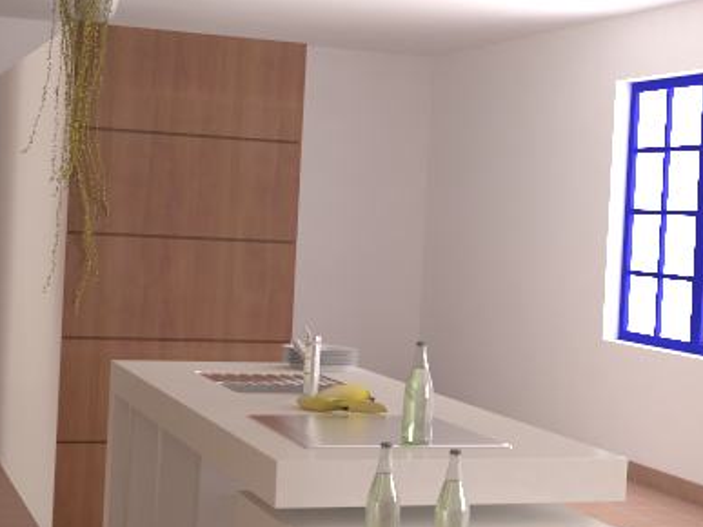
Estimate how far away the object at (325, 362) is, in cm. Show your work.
Edge pixels: (284, 360), (357, 362)
Actual span ≈ 24.5 cm
Span in pixels = sqrt((357 - 284)^2 + (362 - 360)^2) = 73 px
Focal length ≈ 1610 px
Depth = focal length * actual span / span in pixels = 1610 * 24.5 / 73 = 540.3 cm
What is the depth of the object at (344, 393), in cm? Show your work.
Edge pixels: (315, 395), (371, 395)
Actual span ≈ 15.0 cm
Span in pixels = 371 - 315 = 56 px
Depth = focal length * actual span / span in pixels = 1610 * 15.0 / 56 = 431.2 cm
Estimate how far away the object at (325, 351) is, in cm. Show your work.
Edge pixels: (284, 352), (358, 352)
Actual span ≈ 24.9 cm
Span in pixels = 358 - 284 = 74 px
Depth = focal length * actual span / span in pixels = 1610 * 24.9 / 74 = 541.7 cm
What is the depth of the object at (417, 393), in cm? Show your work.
Edge pixels: (421, 341), (415, 445)
Actual span ≈ 24.1 cm
Span in pixels = sqrt((421 - 415)^2 + (445 - 341)^2) = 104 px
Depth = focal length * actual span / span in pixels = 1610 * 24.1 / 104 = 373.1 cm
